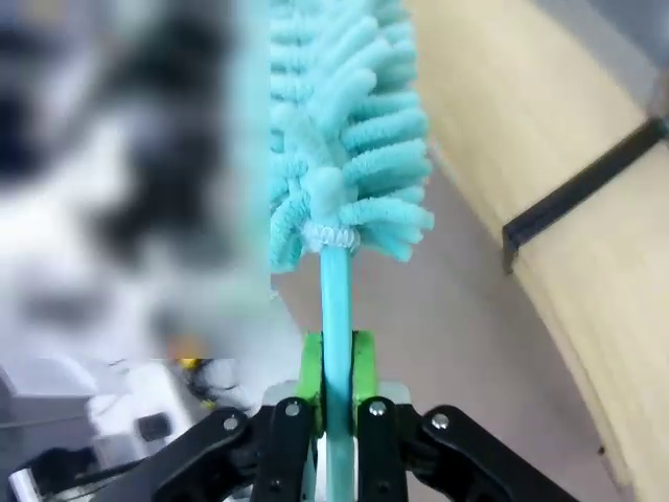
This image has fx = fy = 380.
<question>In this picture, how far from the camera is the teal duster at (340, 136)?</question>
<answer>roughly 10.9 centimetres</answer>
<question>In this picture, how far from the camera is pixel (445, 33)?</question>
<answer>roughly 36.2 centimetres</answer>
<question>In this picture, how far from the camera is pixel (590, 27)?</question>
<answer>roughly 31.3 centimetres</answer>
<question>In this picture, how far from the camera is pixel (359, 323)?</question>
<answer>roughly 74.5 centimetres</answer>
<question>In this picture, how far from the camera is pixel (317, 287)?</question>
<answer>roughly 79.3 centimetres</answer>
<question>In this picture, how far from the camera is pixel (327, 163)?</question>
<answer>roughly 10.6 centimetres</answer>
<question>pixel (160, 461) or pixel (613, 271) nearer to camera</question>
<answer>pixel (160, 461)</answer>
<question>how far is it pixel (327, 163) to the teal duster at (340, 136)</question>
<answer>roughly 1.0 centimetres</answer>
